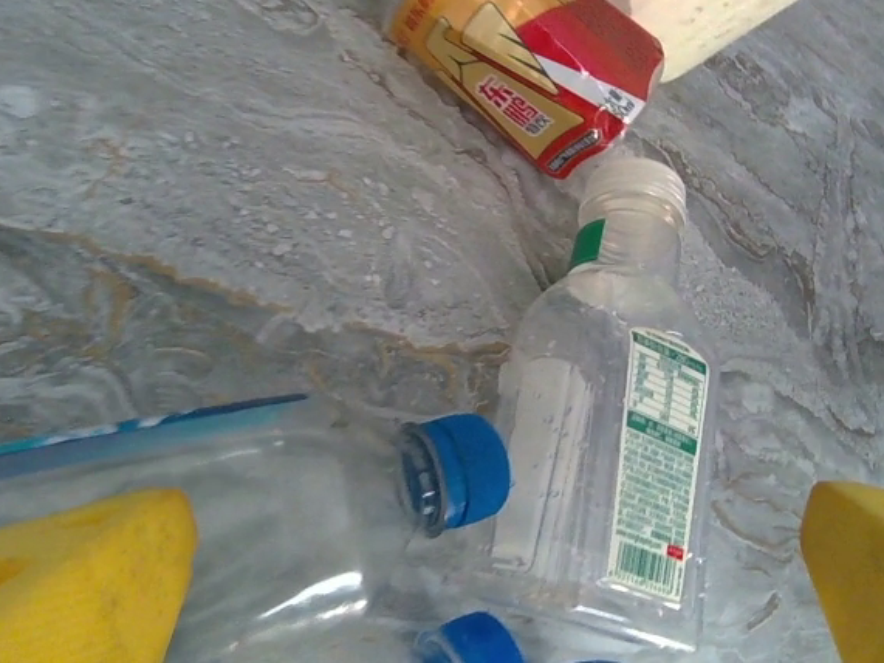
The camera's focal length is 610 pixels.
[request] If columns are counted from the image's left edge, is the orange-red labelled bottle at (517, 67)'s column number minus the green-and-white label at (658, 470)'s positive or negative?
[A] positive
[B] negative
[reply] B
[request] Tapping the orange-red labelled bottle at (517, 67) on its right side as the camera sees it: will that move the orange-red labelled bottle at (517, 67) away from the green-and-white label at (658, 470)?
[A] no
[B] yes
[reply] B
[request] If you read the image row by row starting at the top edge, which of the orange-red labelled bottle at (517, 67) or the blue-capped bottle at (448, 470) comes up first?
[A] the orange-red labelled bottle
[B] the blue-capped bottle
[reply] A
